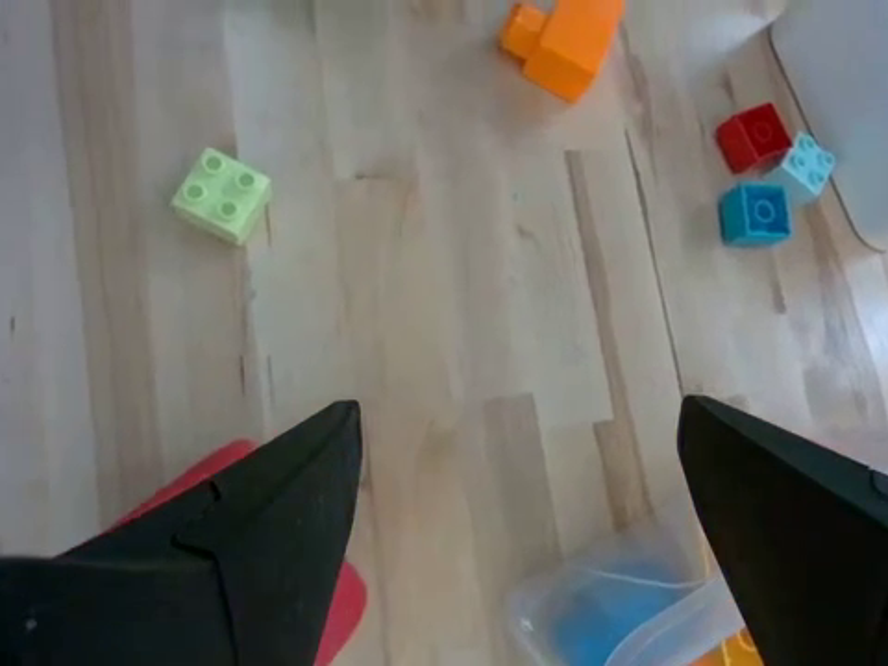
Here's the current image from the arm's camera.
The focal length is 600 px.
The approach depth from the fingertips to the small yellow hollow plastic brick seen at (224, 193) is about 181 mm.
